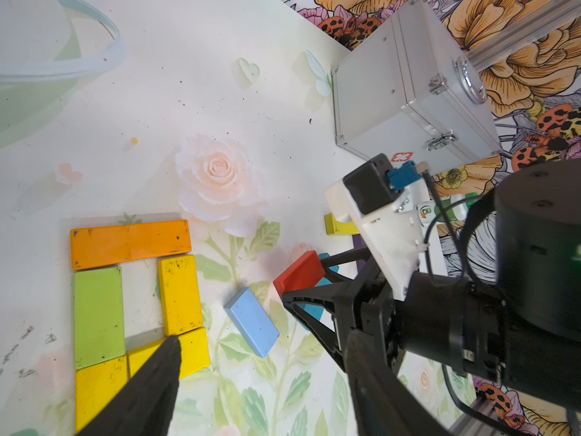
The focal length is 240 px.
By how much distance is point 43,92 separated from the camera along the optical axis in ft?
0.585

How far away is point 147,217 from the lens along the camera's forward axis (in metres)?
0.211

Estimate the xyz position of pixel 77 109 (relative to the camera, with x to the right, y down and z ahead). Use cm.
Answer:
(-18.5, -8.9, 19.2)

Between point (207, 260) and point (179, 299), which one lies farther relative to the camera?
point (207, 260)

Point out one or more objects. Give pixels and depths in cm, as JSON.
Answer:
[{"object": "light blue block", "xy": [251, 320], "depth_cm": 24.0}, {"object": "green block", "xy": [98, 317], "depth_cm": 16.4}, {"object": "orange block", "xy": [129, 244], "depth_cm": 18.6}, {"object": "yellow block", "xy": [180, 295], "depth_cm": 20.3}]

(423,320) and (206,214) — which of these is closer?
(423,320)

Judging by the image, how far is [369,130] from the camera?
399 mm

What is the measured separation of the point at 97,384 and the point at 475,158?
61.4cm

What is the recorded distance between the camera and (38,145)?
0.170 m

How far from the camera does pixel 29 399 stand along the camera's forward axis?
0.144 m

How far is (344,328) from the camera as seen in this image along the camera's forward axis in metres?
0.198

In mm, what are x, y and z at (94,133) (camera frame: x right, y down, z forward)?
(-173, -70, 197)

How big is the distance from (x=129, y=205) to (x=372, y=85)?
384 mm

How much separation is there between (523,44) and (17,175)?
88.5cm

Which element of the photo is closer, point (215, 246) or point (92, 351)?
point (92, 351)

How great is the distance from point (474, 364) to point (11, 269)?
315 mm

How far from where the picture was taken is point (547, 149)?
0.559 metres

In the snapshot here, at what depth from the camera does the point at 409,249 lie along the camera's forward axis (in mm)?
197
